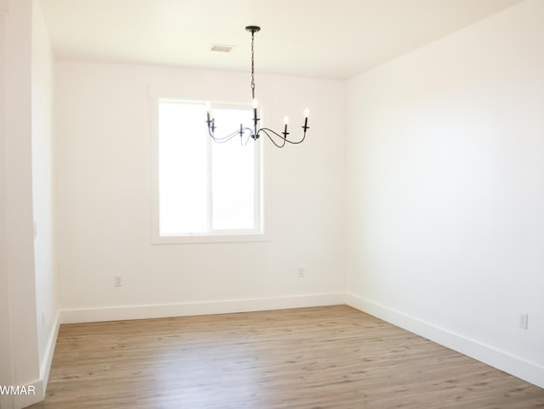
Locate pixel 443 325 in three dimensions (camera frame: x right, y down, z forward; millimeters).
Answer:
(1575, 1109, 4348)

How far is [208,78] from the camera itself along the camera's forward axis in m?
5.44

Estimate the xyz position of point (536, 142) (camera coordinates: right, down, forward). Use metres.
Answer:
(1.92, -0.45, 3.43)

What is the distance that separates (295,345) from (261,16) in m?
2.86

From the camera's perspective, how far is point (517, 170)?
3.58 m

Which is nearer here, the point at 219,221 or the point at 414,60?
the point at 414,60

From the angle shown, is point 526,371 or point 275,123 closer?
point 526,371

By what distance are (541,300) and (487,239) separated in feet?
2.06

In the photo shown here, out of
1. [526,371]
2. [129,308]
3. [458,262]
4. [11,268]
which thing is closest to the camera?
[11,268]

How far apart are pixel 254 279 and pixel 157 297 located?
3.78 feet

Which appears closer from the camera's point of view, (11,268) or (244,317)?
(11,268)

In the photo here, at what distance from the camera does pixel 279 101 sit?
573cm

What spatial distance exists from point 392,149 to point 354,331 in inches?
76.9

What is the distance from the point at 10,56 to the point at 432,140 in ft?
11.6

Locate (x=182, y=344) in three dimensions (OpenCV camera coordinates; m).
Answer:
(-0.83, 1.29, 4.32)

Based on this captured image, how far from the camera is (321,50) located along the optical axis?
15.4 ft

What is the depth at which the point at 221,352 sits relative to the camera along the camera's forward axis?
13.5 feet

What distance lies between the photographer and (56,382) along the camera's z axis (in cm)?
339

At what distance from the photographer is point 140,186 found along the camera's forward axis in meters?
5.23

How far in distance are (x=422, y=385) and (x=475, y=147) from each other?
197 centimetres

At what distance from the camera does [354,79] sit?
5776 mm

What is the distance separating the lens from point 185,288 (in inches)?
212

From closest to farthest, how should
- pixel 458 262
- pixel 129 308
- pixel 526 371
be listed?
pixel 526 371
pixel 458 262
pixel 129 308
